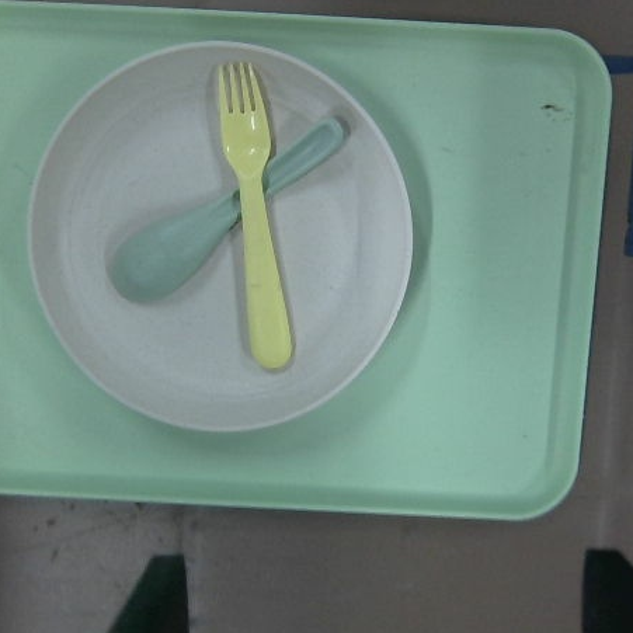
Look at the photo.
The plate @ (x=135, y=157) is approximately 198 mm in width.
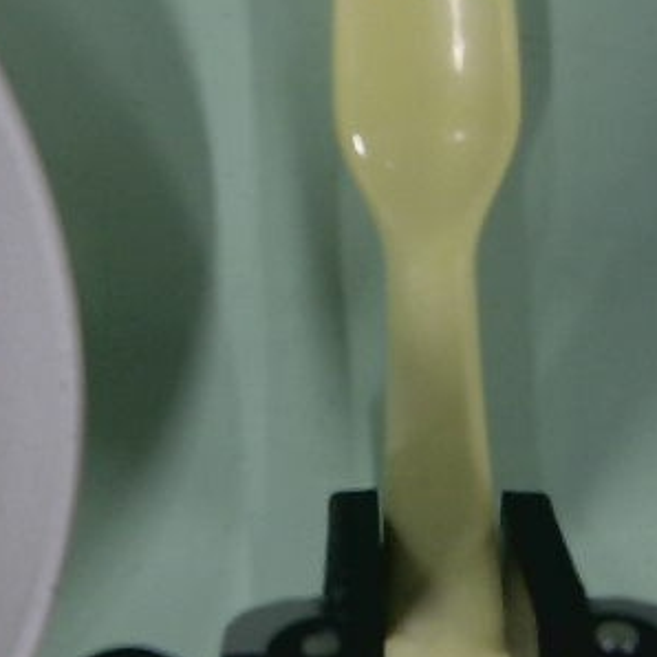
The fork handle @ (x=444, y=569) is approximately 14 mm in width.
